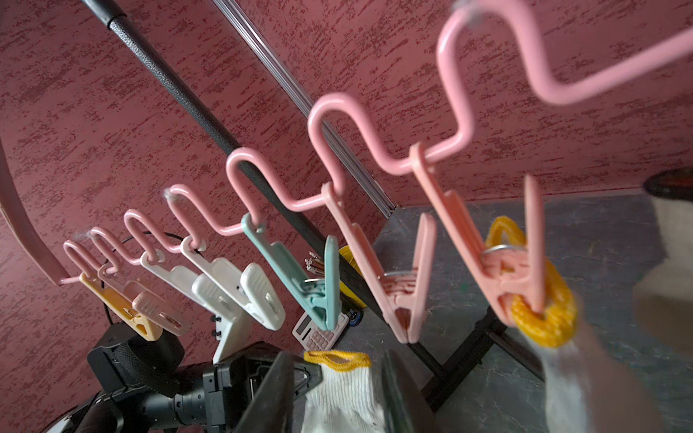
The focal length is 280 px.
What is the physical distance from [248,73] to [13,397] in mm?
805

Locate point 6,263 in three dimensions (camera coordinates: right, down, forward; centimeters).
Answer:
(-64.1, 8.3, 51.5)

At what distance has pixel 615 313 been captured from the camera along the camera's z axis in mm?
377

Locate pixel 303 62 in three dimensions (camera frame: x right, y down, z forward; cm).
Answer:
(-11.4, -37.6, 72.6)

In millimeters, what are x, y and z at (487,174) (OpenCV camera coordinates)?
(316, -89, 645)

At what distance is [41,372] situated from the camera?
1.779 feet

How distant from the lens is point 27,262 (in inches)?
20.84

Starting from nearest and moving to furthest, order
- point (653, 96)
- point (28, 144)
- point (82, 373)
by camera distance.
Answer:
point (653, 96) → point (28, 144) → point (82, 373)

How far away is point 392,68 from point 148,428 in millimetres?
647

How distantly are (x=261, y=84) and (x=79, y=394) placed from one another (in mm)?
778

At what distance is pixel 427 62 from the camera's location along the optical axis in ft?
1.729

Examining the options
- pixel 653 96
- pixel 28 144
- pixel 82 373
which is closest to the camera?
pixel 653 96

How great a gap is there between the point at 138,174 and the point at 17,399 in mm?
450

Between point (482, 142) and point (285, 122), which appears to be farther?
point (285, 122)

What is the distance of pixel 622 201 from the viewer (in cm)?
46.5

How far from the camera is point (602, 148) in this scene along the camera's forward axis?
46.7 centimetres

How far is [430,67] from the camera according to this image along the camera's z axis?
530mm

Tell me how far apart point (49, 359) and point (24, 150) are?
386 mm

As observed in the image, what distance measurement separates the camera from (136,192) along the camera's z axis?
2.044ft

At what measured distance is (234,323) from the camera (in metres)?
0.304

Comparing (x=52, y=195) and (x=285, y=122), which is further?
(x=285, y=122)

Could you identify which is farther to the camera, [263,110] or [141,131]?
[263,110]

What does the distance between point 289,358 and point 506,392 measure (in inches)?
16.74
